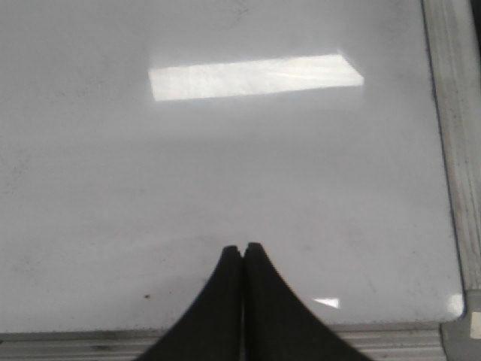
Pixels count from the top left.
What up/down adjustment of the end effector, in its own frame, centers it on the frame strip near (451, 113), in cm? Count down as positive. -3.9
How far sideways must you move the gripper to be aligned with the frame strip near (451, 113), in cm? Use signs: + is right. 8.8
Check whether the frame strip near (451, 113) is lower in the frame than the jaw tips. no
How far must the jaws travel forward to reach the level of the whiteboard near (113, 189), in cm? 4.6
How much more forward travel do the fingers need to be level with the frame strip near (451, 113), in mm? 56
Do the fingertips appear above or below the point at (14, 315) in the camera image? above
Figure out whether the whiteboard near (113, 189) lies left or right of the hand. left
